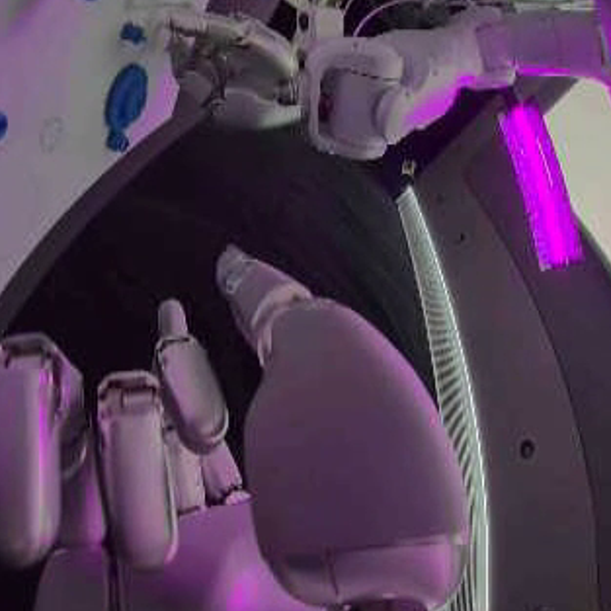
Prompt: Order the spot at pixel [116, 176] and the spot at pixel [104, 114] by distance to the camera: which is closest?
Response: the spot at pixel [104, 114]

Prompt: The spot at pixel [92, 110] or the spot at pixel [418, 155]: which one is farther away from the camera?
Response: the spot at pixel [418, 155]

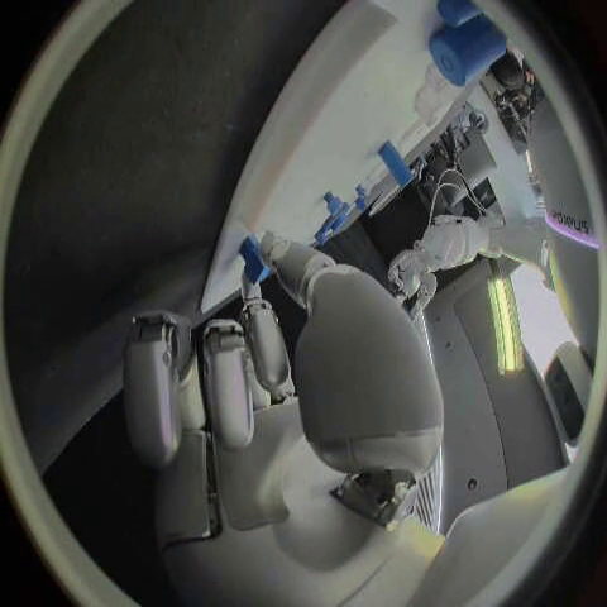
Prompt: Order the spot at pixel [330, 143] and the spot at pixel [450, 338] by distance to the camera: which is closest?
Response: the spot at pixel [330, 143]

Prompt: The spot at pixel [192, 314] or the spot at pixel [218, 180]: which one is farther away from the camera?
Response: the spot at pixel [192, 314]

